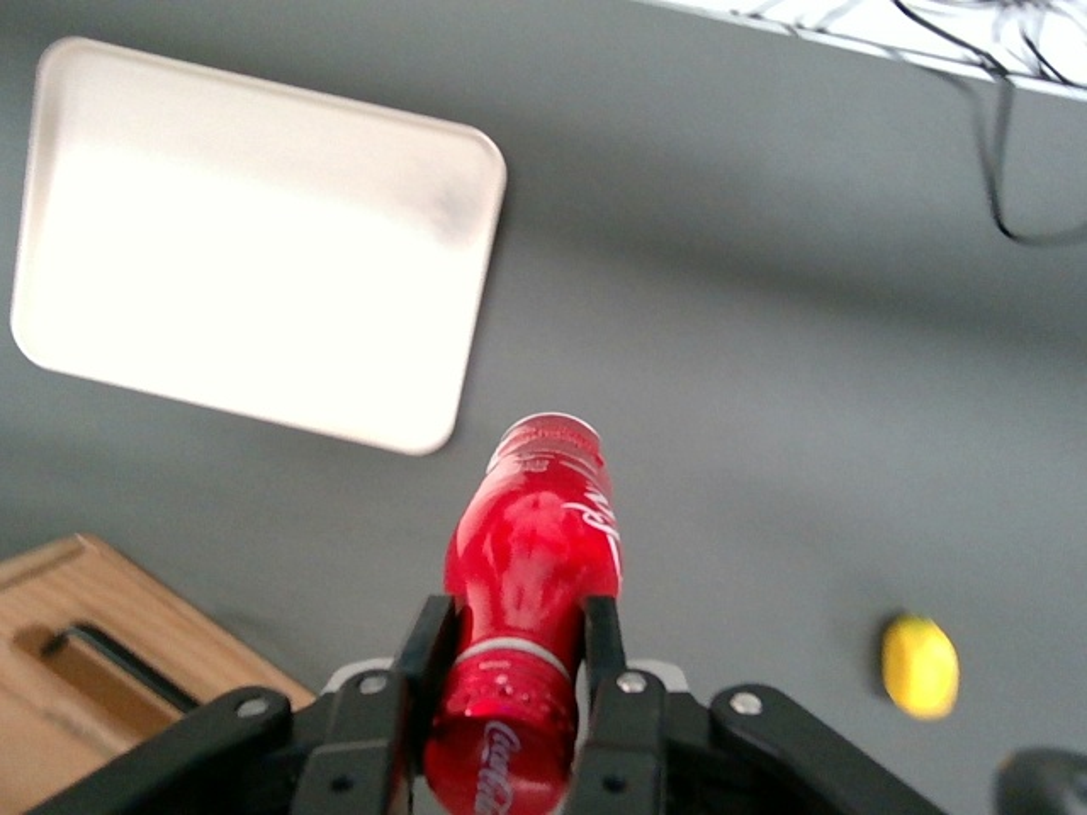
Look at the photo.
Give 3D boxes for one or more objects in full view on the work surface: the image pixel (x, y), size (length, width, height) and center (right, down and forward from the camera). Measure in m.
yellow lemon: [919, 663], [0.074, 0.049, 0.043], [0.319, 0.220, 0.550] m

